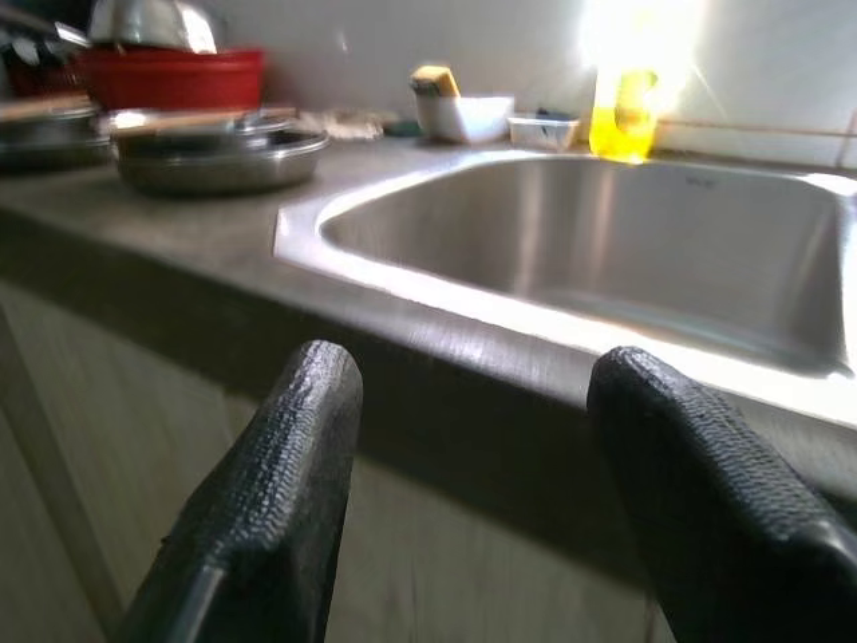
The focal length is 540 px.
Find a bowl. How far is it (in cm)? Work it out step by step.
Pixel: (462, 119)
Edge pixels: (418, 119), (506, 120)
Size in the image = √((506 - 418)² + (120 - 119)²) = 88 px
True size ≈ 11.0 cm
Distance = focal length · true size / size in the image = 540 · 11.0 / 88 = 67.5 cm
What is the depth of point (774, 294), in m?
0.558
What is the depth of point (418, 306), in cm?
23.4
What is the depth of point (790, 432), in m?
0.156
